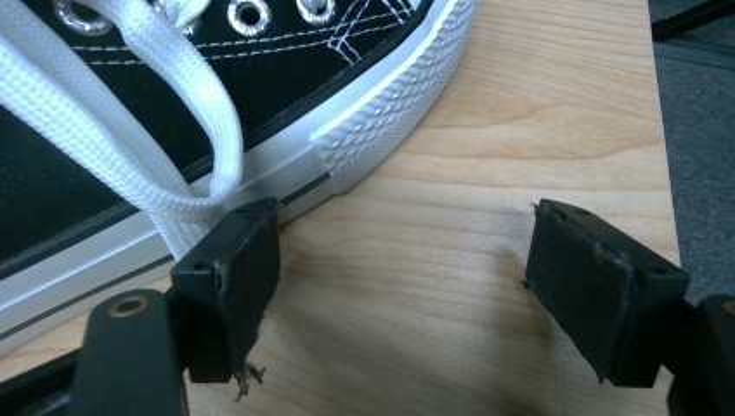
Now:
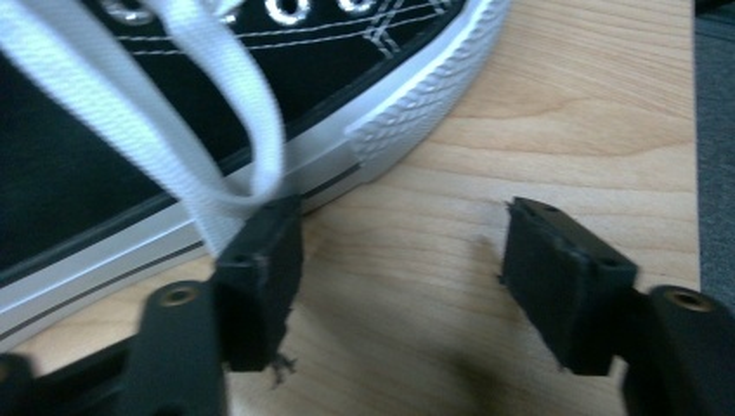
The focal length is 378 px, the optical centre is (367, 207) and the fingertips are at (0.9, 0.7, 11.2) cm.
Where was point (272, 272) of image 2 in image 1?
[236, 279]
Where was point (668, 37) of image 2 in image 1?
[629, 47]
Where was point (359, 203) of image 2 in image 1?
[332, 215]
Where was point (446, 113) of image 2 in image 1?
[416, 123]
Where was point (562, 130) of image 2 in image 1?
[534, 136]
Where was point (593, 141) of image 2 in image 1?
[565, 145]
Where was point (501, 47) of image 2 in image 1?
[469, 61]
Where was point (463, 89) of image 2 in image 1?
[432, 99]
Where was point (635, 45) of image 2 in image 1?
[598, 55]
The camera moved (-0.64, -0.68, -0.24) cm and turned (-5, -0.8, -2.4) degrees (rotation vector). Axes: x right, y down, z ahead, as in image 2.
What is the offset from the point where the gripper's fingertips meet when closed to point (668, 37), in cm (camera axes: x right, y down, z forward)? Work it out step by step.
Same point in image 1: (629, 47)
Lens distortion: small
With the camera's turn undone = (629, 47) rotated by (5, 0.8, 2.4) degrees = (656, 17)
Parallax in y = 17 - 37 = -20 px
Pixels from centre = 17 - 207 = -190 px
Depth = (focal length * move down - pixels from centre * move ahead) / parallax = (378 * (-0.68) - (-190) * (-0.24)) / (-20) = (-257.04 - 45.6) / (-20) = -302.64 / (-20) = 15.1 cm
Right of the camera = (x - centre x) * depth / focal length = (668 - 367) * 15.1 / 378 = 12.0 cm
Down from the camera = (y - centre y) * depth / focal length = (37 - 207) * 15.1 / 378 = -6.8 cm
From the fingertips = (right, down, depth) - fingertips = (12.0, -6.8, 15.1) - (0.9, 0.7, 11.2) = (11.1, -7.5, 3.9) cm
Would closing now pinch that exact spot? no
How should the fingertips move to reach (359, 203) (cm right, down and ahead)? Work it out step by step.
Same point in image 1: (332, 215)
Lens distortion: small
With the camera's turn undone = (332, 215) rotated by (5, 0.8, 2.4) degrees = (338, 181)
Parallax in y = 181 - 203 = -22 px
Pixels from centre = 181 - 207 = -26 px
Depth = (focal length * move down - pixels from centre * move ahead) / parallax = (378 * (-0.68) - (-26) * (-0.24)) / (-22) = (-257.04 - 6.24) / (-22) = -263.28 / (-22) = 12.0 cm
Right of the camera = (x - centre x) * depth / focal length = (359 - 367) * 12.0 / 378 = -0.3 cm
Down from the camera = (y - centre y) * depth / focal length = (203 - 207) * 12.0 / 378 = -0.1 cm
From the fingertips = (right, down, depth) - fingertips = (-0.3, -0.1, 12.0) - (0.9, 0.7, 11.2) = (-1.2, -0.8, 0.8) cm
Would closing now pinch that exact spot? maybe
